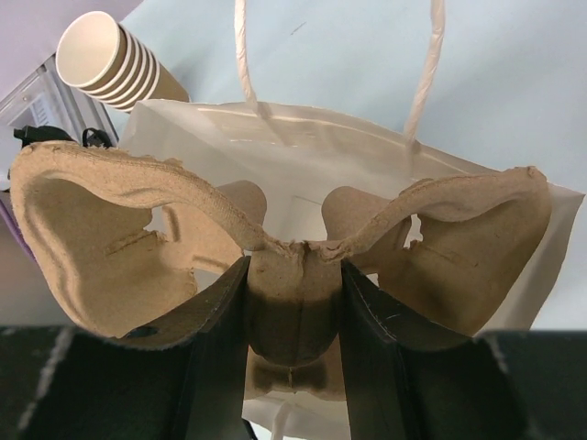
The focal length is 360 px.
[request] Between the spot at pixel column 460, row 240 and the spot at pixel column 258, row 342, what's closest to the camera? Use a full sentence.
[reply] Between the spot at pixel column 460, row 240 and the spot at pixel column 258, row 342, the one that comes first in depth is the spot at pixel column 258, row 342.
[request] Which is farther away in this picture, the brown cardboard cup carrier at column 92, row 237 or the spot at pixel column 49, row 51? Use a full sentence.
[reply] Ranking the brown cardboard cup carrier at column 92, row 237 and the spot at pixel column 49, row 51 by depth, the farther comes out as the spot at pixel column 49, row 51.
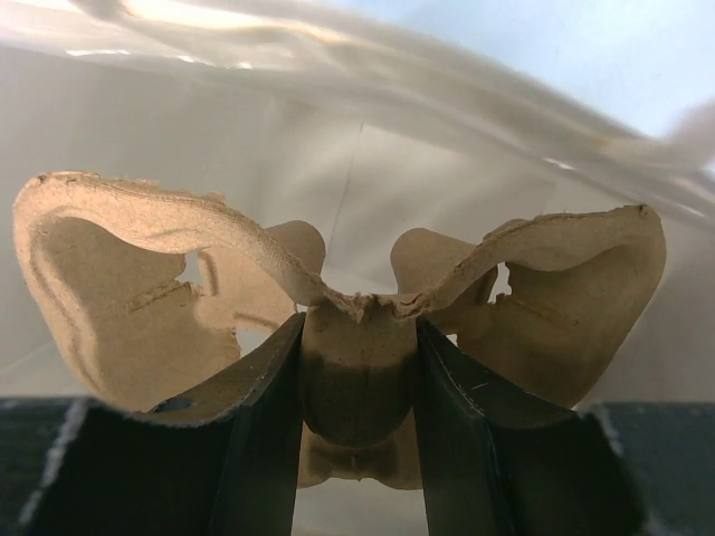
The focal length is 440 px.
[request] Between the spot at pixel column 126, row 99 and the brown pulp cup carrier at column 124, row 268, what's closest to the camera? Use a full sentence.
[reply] Between the spot at pixel column 126, row 99 and the brown pulp cup carrier at column 124, row 268, the one that comes first in depth is the brown pulp cup carrier at column 124, row 268.
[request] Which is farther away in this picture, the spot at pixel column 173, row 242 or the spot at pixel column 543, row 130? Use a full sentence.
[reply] Ranking the spot at pixel column 173, row 242 and the spot at pixel column 543, row 130 by depth, the farther comes out as the spot at pixel column 543, row 130.
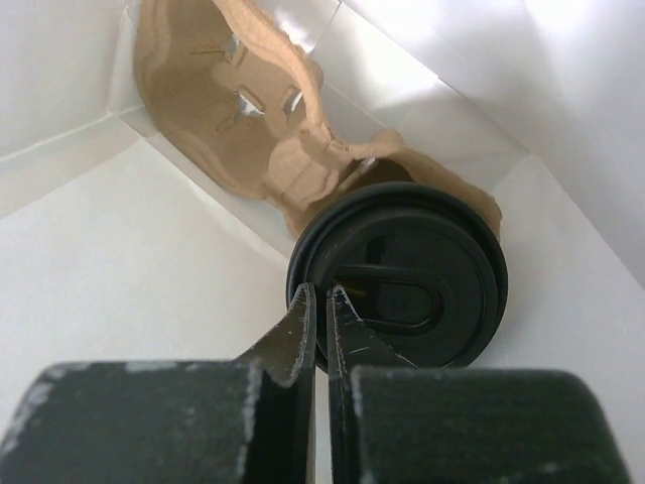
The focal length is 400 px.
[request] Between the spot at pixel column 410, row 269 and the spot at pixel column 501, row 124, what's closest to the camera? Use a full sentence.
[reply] Between the spot at pixel column 410, row 269 and the spot at pixel column 501, row 124, the one that comes first in depth is the spot at pixel column 410, row 269.
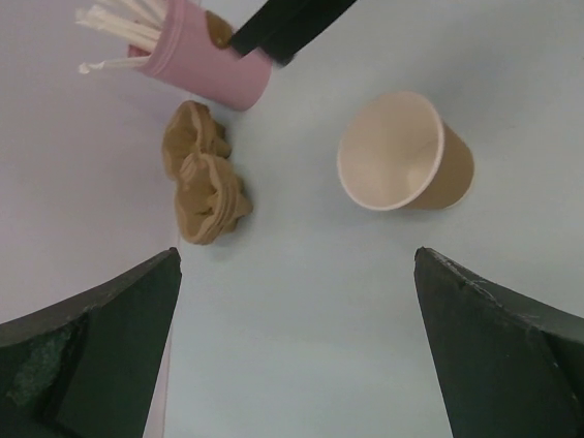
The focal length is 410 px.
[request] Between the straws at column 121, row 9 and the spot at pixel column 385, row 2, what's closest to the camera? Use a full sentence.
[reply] Between the straws at column 121, row 9 and the spot at pixel column 385, row 2, the one that comes first in depth is the spot at pixel column 385, row 2.
